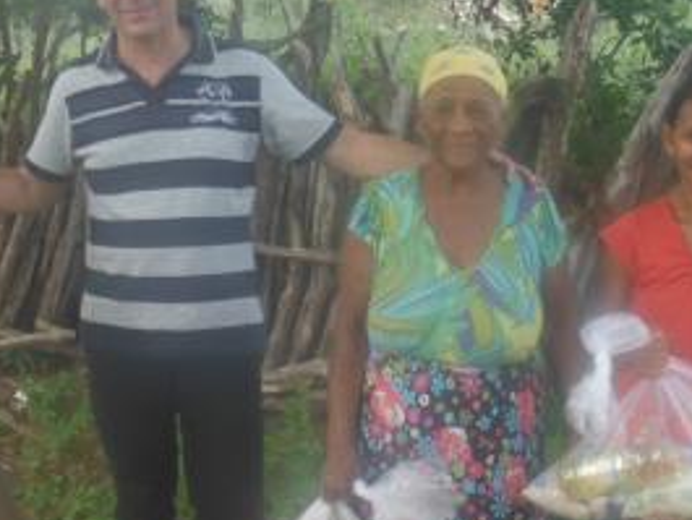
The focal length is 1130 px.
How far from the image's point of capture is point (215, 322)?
2.59 meters

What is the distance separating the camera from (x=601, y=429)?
233 centimetres

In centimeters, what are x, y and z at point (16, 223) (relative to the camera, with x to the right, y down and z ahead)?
(-135, -15, 459)

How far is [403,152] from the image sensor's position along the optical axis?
8.67 ft

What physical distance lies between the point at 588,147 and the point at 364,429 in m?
2.05

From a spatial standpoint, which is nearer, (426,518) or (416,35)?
(426,518)

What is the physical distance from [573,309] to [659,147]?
1172 mm

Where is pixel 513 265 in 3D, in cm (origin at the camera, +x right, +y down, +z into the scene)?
(34, 1, 238)

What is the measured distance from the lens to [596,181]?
13.2 ft

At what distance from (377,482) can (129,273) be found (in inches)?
28.9

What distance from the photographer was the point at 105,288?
2.62 metres

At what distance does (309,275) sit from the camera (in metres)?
4.25

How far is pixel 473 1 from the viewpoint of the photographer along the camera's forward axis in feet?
17.3

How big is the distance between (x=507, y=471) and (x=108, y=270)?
1.01 metres

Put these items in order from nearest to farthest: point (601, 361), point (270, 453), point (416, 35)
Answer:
point (601, 361)
point (270, 453)
point (416, 35)

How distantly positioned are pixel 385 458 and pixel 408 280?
16.0 inches

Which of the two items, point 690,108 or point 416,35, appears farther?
point 416,35

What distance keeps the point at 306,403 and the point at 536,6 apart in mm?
2311

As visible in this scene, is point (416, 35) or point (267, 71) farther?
point (416, 35)

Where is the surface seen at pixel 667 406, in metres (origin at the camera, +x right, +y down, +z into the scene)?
(0.64, 0.30, 2.31)

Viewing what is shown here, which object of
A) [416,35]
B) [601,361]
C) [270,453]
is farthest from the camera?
[416,35]

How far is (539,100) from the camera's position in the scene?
3.66 metres

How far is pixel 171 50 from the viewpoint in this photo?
8.48ft
